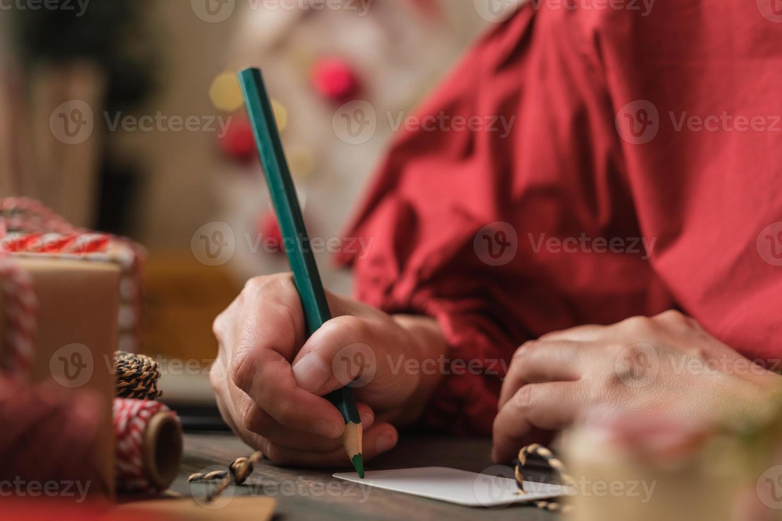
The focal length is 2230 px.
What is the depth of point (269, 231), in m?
3.08
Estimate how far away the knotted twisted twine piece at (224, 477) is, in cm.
79.6
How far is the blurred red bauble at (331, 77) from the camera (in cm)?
304.7
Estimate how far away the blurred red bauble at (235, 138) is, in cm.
338.7
